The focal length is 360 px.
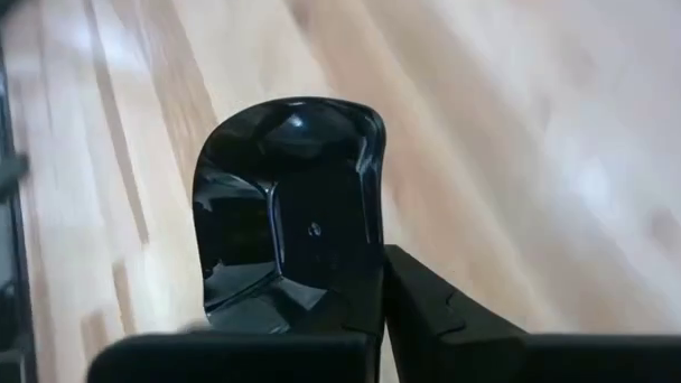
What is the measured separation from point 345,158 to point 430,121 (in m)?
0.114

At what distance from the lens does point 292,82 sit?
9.87 inches

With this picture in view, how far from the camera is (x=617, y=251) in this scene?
163 mm

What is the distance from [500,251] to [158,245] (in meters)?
0.236

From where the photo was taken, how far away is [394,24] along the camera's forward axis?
0.751 feet

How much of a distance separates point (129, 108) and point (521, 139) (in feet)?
0.997

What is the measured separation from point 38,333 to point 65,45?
0.272 meters

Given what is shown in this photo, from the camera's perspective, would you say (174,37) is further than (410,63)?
Yes

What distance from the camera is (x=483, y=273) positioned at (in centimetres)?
18.3

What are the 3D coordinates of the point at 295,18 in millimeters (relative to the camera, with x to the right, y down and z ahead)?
(-32, -123, 260)

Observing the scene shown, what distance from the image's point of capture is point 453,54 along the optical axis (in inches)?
8.29

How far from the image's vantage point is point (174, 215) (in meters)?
0.270

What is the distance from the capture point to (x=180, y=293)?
25.5 cm

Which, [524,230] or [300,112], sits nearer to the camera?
[300,112]

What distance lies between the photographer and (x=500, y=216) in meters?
0.185

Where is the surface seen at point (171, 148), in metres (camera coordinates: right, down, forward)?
(-0.131, -0.033, 0.283)

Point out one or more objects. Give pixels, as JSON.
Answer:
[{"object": "black plate", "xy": [282, 206]}]

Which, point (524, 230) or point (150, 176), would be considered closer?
point (524, 230)
